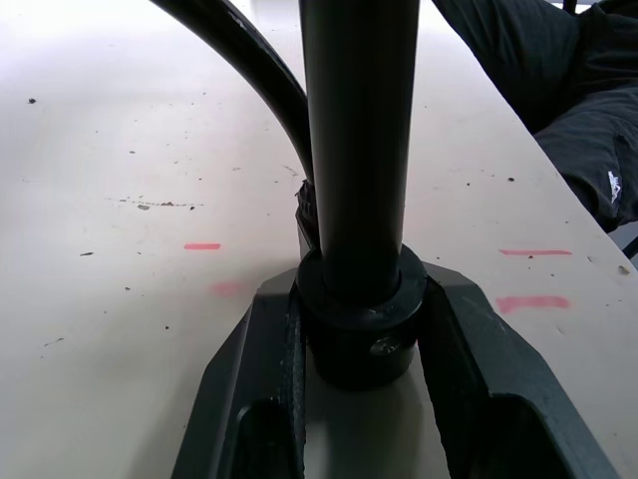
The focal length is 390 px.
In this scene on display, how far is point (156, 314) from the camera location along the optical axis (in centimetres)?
10.7

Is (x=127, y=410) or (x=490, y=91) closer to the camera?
(x=127, y=410)

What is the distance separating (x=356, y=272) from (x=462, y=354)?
2.3 cm

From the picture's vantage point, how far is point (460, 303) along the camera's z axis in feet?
0.23

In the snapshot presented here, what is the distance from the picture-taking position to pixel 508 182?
15.7 cm

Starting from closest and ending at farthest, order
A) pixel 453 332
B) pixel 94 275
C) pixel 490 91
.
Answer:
pixel 453 332
pixel 94 275
pixel 490 91

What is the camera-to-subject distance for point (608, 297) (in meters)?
0.11

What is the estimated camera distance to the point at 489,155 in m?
0.17

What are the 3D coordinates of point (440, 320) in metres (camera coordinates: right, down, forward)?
(0.022, 0.015, 0.073)

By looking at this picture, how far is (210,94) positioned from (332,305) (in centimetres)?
16.1

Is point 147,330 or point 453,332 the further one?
point 147,330

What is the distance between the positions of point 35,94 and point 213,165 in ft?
0.40

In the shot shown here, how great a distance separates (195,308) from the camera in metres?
0.11

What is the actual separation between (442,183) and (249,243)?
0.08 metres

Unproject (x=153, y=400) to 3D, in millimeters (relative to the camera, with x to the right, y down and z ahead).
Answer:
(-39, 37, 90)

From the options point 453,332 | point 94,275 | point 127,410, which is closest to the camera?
point 453,332

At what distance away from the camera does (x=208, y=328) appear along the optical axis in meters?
0.10

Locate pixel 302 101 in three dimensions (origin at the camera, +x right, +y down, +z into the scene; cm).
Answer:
(-0.4, -2.7, 7.6)

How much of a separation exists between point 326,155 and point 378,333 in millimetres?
34

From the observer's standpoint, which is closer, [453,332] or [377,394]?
[453,332]

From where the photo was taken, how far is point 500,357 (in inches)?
2.45

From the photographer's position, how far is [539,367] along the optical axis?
0.06 m

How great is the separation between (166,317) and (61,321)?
0.03 meters
